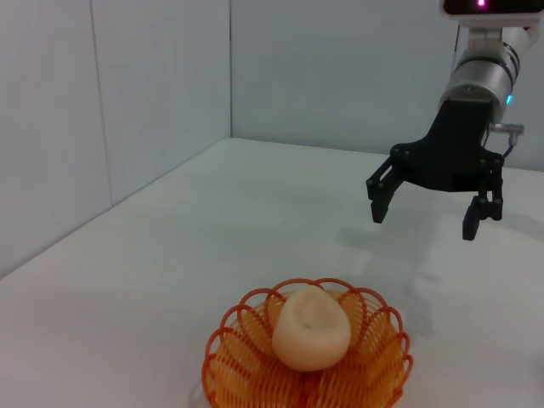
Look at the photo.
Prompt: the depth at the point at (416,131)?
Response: 35.5 in

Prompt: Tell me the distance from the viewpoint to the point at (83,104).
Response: 23.0 in

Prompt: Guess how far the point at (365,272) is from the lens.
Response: 21.5 in

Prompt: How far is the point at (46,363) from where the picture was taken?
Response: 15.9 in

